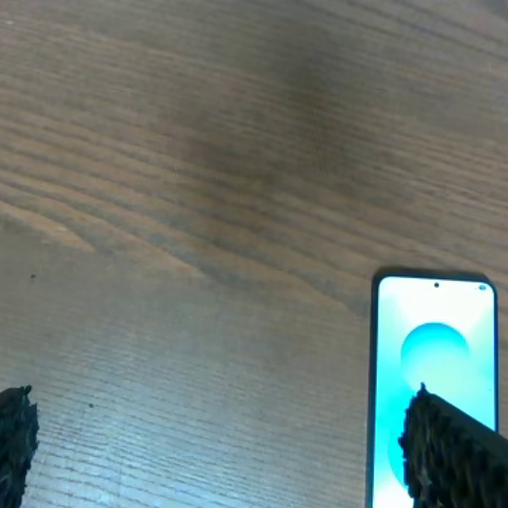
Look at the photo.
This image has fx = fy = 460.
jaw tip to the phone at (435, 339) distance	22 cm
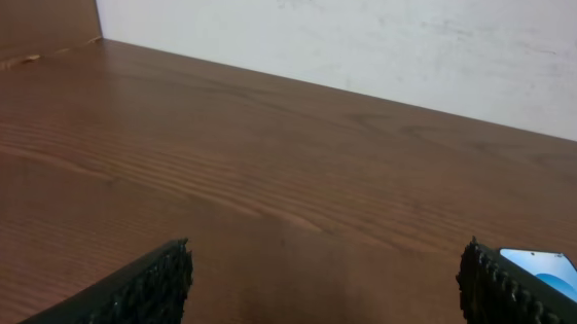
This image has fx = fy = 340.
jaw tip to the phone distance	33 cm
